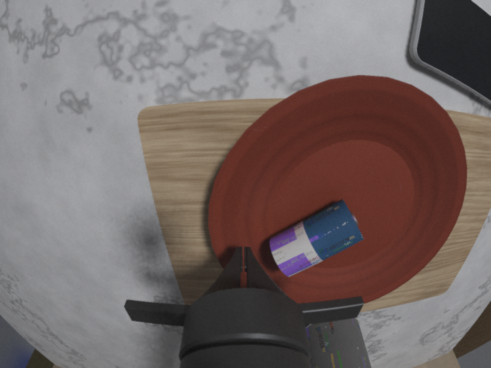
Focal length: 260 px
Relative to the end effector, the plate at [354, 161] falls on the right.
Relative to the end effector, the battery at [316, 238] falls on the right.
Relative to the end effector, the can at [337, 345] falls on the right.
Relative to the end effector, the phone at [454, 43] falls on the right.
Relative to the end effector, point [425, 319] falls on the right.
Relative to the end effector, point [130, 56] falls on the left.
